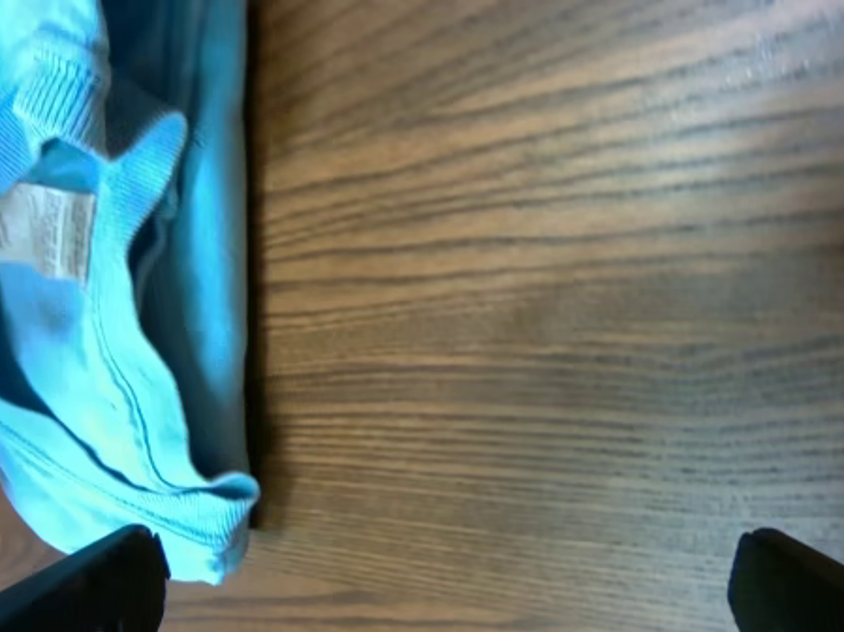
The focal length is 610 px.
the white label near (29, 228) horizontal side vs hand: Left
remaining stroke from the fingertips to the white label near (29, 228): 10.9 cm
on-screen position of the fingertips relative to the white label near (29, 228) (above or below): Below
